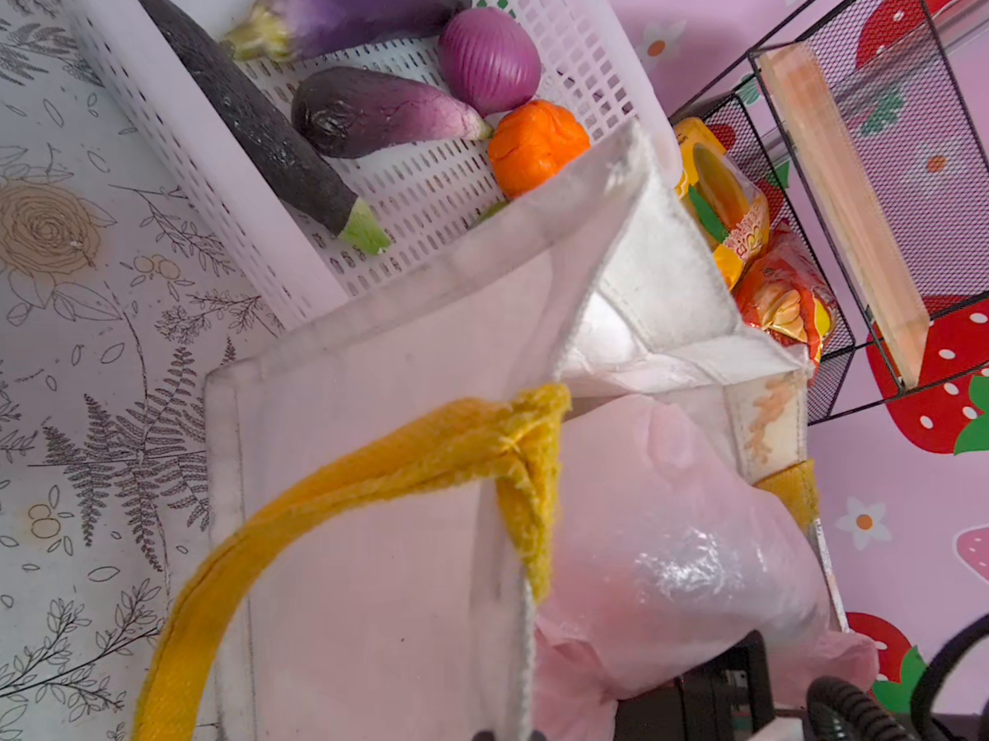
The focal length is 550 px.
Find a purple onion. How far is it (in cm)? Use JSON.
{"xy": [492, 67], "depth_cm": 36.6}
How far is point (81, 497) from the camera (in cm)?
23.2
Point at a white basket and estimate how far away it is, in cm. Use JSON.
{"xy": [426, 188], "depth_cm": 37.4}
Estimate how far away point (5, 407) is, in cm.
22.4
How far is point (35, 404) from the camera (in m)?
0.230
